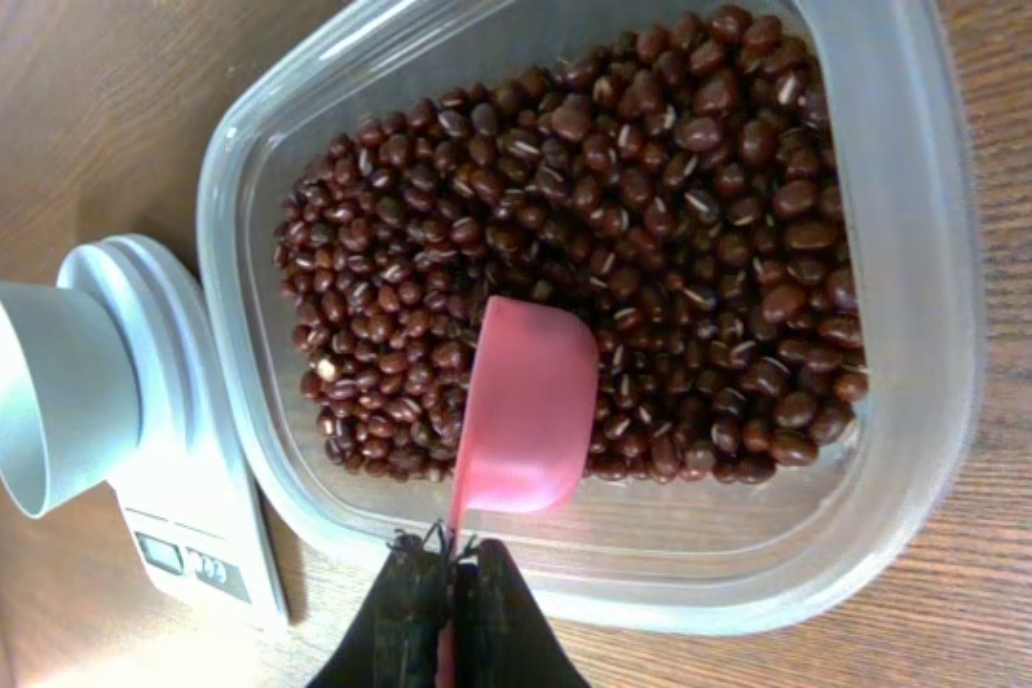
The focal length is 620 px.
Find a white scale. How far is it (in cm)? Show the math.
Location: (186, 484)
Edge pixels: (113, 237), (218, 610)
Size in pixels = sqrt((218 - 113)**2 + (610 - 237)**2) = 387 px
True size ~ 21.3 cm
Distance from the camera = focal length * true size / size in pixels = 620 * 21.3 / 387 = 34.1 cm
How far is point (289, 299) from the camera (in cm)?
17.7
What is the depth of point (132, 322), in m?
0.297
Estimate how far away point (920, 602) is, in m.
0.139
